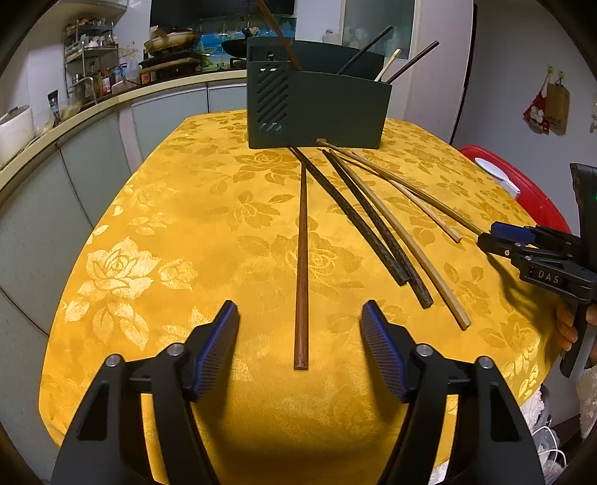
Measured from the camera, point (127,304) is 119 millimeters away.
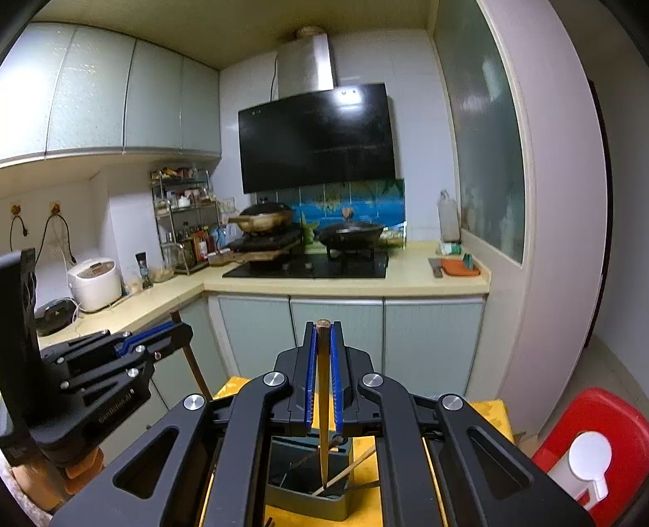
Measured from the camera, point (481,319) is 805 millimeters away.
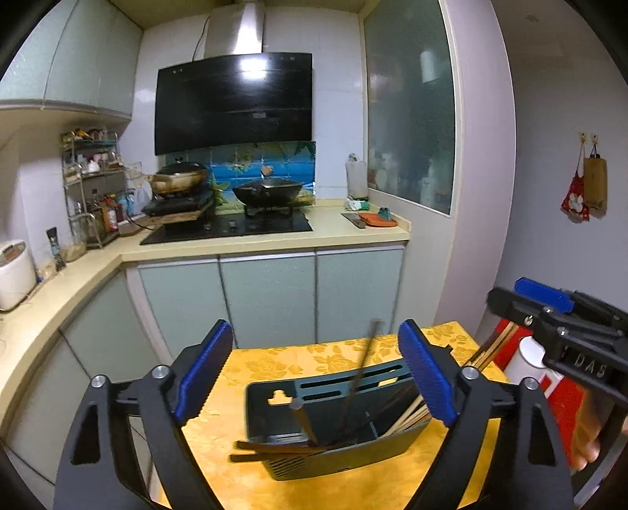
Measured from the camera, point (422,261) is 865 millimeters away.
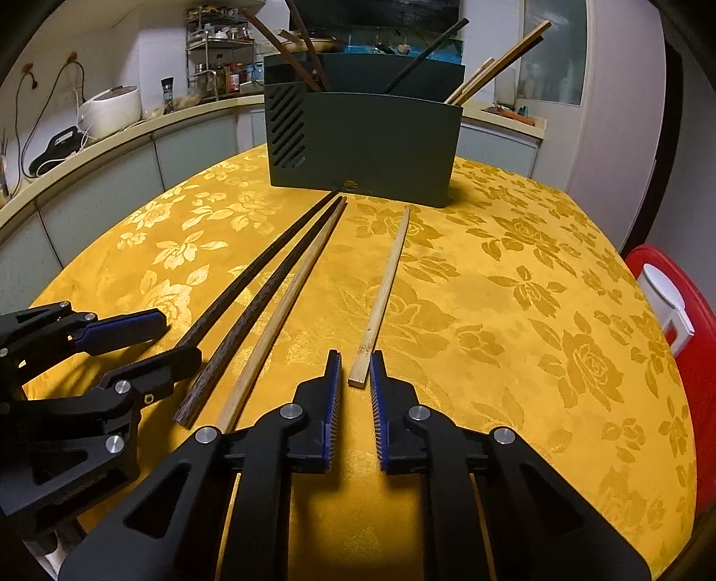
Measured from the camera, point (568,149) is 522 millimeters away.
